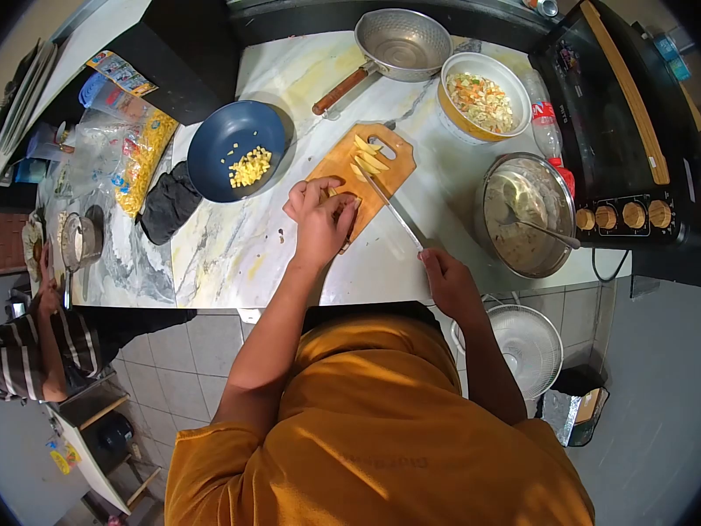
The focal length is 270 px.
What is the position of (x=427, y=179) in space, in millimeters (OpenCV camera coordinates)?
(139, -151, 456)

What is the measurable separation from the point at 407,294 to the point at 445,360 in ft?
0.444

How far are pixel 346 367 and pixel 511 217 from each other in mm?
397

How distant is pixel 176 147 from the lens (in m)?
0.465

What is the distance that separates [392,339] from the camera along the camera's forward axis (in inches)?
15.71

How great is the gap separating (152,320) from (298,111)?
0.972 meters

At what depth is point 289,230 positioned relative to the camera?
47.1cm

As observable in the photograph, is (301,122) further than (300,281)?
Yes

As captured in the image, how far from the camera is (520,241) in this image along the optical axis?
0.441m

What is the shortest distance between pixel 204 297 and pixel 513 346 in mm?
1172

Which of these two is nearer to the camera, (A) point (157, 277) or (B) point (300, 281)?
(B) point (300, 281)

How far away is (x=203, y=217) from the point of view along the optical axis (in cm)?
47.1

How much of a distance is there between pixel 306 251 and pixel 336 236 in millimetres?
49

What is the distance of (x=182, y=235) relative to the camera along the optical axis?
47.6 cm

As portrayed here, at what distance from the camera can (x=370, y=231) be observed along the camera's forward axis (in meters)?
0.468

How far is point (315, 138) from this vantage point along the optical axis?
458mm

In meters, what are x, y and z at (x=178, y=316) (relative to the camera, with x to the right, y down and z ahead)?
(-0.860, 0.262, 1.136)

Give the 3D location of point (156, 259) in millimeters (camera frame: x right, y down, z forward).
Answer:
(-425, -11, 482)

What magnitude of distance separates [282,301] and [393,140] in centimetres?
33.0

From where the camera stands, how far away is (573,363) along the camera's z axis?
1344 millimetres
